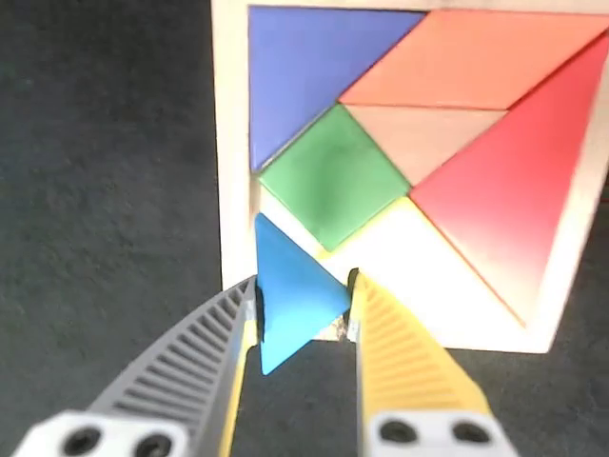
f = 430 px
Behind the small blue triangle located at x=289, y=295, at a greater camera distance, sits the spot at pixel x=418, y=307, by 4 centimeters.
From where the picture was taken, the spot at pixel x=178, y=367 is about 9 centimeters away.
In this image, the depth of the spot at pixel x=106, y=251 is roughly 16 centimeters.
